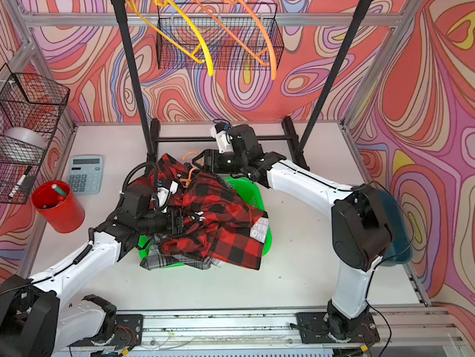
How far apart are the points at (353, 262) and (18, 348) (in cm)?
54.6
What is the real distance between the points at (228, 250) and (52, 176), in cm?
74.7
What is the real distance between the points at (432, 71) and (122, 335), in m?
1.101
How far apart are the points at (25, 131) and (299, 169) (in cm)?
69.2
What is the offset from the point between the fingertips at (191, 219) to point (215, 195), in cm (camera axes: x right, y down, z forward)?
6.8, -6.9, 0.5
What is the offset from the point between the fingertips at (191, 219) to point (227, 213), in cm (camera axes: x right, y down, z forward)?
9.6, -2.7, -4.0
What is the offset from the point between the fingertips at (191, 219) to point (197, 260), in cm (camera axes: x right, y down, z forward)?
1.5, 8.5, -8.5
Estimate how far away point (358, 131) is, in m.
1.197
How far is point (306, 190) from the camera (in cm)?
57.6
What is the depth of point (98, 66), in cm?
106.1
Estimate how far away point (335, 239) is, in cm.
52.9
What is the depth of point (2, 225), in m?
0.835
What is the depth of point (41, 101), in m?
1.011
